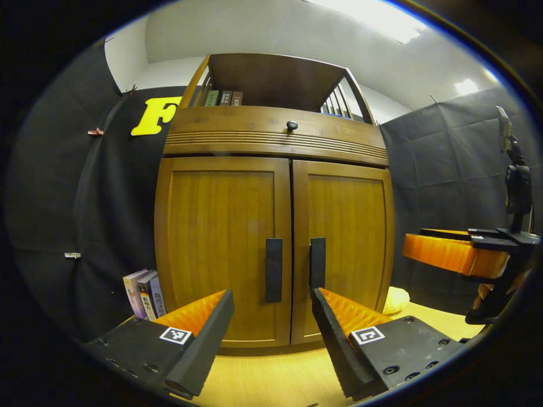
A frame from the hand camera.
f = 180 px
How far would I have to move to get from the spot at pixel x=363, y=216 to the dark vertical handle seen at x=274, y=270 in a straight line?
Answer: 25.0cm.
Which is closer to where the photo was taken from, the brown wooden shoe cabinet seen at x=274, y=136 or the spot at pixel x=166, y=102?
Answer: The brown wooden shoe cabinet seen at x=274, y=136.
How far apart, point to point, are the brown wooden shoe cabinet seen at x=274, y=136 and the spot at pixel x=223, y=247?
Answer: 29.0cm.
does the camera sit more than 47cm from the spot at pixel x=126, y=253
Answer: Yes.
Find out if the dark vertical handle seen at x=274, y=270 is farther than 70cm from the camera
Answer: No.
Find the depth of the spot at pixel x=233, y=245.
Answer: 34.4cm.
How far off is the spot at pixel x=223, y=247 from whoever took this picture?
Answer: 33.9cm.
